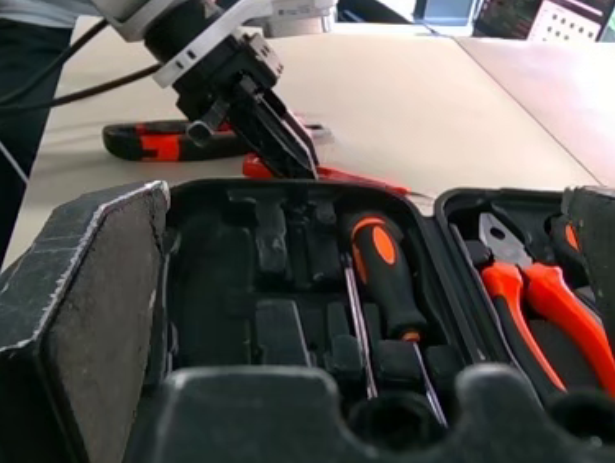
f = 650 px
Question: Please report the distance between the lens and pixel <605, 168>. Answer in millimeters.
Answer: The camera is 485 mm from pixel <605, 168>.

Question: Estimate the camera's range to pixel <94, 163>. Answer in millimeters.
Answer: The depth is 427 mm.

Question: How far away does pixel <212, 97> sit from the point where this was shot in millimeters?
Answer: The depth is 380 mm.

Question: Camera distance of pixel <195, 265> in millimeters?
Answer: The depth is 334 mm.

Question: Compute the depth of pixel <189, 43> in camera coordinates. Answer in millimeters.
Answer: 364 mm.

